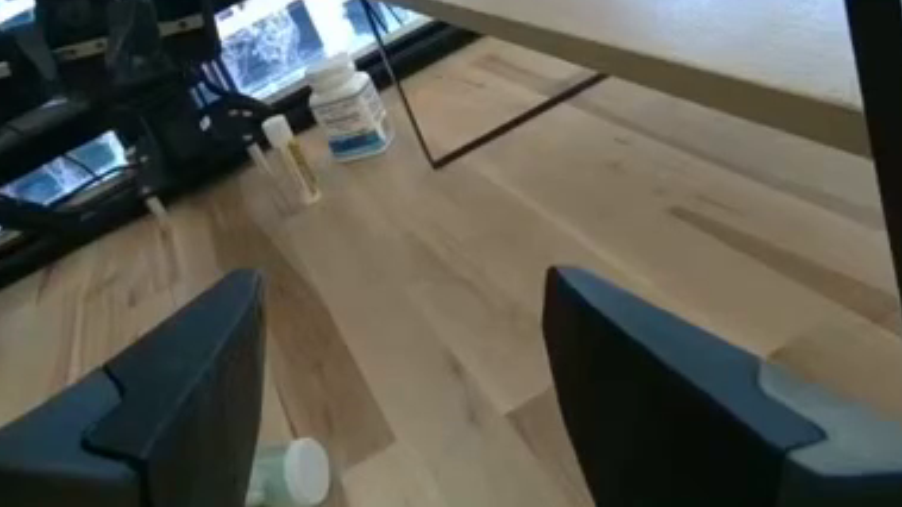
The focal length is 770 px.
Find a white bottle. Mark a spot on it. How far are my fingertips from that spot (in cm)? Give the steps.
Where the fingertips would meet: pixel (421, 298), depth ≈ 10.9 cm
White bottle: pixel (346, 105), depth ≈ 61.6 cm
Ahead = object depth - fingertip depth = 61.6 - 10.9 = 50.7 cm
Right of the fingertips ≈ -1.1 cm
Down from the fingertips ≈ -6.8 cm
Straight-line distance = √(ahead² + right² + down²) = √(50.7² + (-1.1)² + (-6.8)²) = 51.2 cm
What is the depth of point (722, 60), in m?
0.195
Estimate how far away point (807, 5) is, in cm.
20.3
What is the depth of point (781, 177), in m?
0.388
